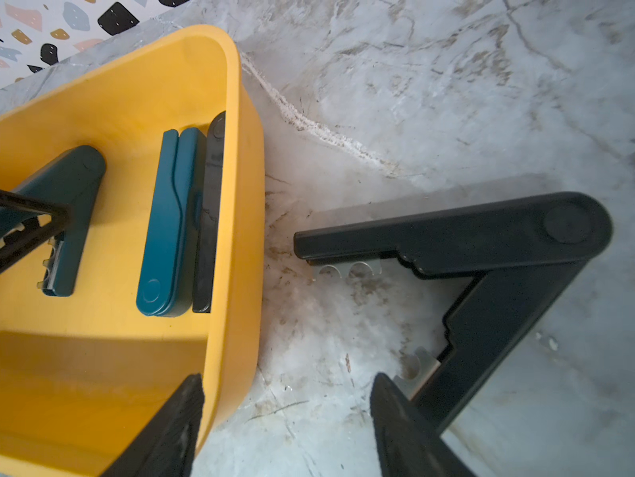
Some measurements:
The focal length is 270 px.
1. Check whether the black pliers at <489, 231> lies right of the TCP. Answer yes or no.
Yes.
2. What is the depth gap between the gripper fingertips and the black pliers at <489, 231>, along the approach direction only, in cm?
Something like 5.1 centimetres.
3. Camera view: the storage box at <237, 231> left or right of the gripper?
The answer is left.
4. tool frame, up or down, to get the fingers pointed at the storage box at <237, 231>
To aim directly at the storage box at <237, 231>, the end effector must shift, in its own frame, up.
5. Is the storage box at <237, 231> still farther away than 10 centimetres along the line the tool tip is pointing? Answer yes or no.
No.
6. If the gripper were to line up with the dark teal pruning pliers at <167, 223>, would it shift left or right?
For the dark teal pruning pliers at <167, 223>, it's left.
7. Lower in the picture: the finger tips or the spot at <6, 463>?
The spot at <6, 463> is lower in the picture.
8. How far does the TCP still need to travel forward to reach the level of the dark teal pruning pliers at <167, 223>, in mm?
Looks like 116 millimetres.
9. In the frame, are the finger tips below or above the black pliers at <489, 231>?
The finger tips appear below the black pliers at <489, 231> in the frame.
